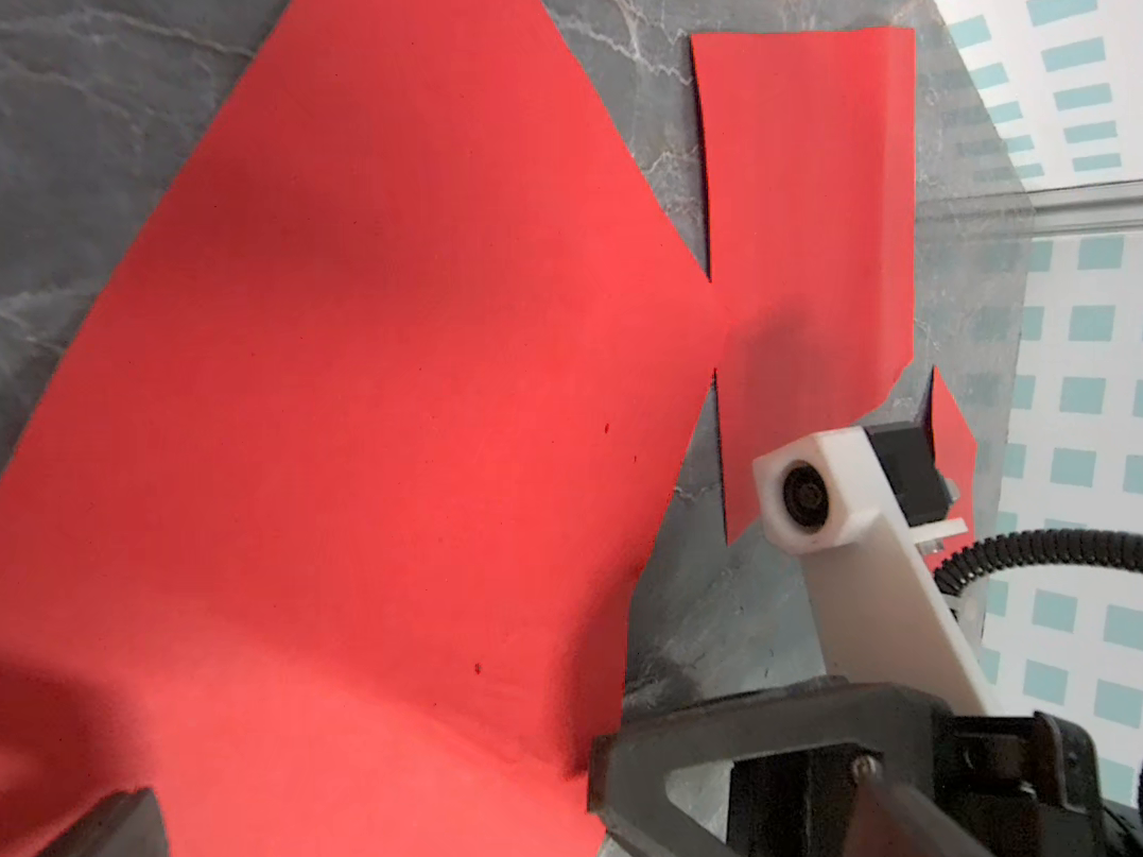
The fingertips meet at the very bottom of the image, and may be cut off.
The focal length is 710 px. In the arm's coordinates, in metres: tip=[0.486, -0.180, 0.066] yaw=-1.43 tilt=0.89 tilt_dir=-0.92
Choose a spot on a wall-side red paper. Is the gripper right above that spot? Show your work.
Wall-side red paper: at (276, 598)
Spot straight below the gripper: (307, 726)
Offset right in the image ≈ -0.006 m
Offset up in the image ≈ 0.023 m
Image right, in the arm's axes = (cos(yaw), sin(yaw)) = (cos(-1.43), sin(-1.43)) = (0.140, -0.990)
Image up, in the arm's axes = (-sin(yaw), cos(yaw)) = (0.990, 0.140)
Move = offset right · image right + offset up · image up = -0.006 · (0.140, -0.990) + 0.023 · (0.990, 0.140) = (0.022, 0.009) m
Target = tip + move = (0.486, -0.180) + (0.022, 0.009) = (0.508, -0.171) m
Distance to move = √(0.022² + 0.009²) = 0.024 m
Lined up (within 0.02 m)? 0.024 ≥ 0.02, so no
